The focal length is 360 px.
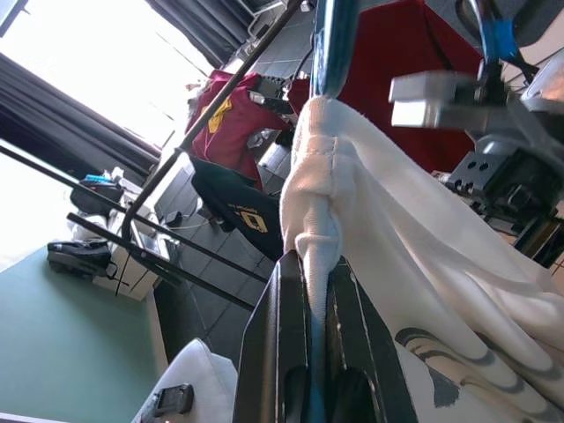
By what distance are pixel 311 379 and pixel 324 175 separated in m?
0.048

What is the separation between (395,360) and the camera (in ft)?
0.226

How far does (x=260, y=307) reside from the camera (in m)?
0.077

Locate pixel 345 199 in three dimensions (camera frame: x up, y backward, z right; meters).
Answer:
(0.003, -0.092, 0.016)

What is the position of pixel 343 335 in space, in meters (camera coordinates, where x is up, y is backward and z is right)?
(-0.024, -0.069, 0.012)

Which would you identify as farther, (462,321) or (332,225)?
(462,321)

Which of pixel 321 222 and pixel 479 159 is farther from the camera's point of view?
pixel 479 159

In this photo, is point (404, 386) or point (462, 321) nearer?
point (404, 386)

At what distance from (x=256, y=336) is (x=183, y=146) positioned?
993 mm

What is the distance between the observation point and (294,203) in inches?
3.62

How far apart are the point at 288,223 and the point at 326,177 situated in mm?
16

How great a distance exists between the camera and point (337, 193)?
3.59 inches

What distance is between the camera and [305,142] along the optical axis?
0.097 meters

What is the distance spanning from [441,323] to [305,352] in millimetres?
83

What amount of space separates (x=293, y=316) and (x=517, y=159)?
21.2 centimetres

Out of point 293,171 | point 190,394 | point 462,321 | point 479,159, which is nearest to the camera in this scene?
point 293,171

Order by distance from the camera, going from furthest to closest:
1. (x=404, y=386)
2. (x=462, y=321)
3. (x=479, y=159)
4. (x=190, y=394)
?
(x=190, y=394) > (x=479, y=159) > (x=462, y=321) > (x=404, y=386)

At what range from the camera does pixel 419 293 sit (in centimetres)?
12.6

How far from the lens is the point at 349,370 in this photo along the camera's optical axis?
6.5 centimetres

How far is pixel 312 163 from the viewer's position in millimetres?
92

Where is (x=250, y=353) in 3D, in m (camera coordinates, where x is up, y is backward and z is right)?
(-0.028, -0.070, -0.006)

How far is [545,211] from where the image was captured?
0.224 metres

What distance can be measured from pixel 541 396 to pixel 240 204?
0.801 meters
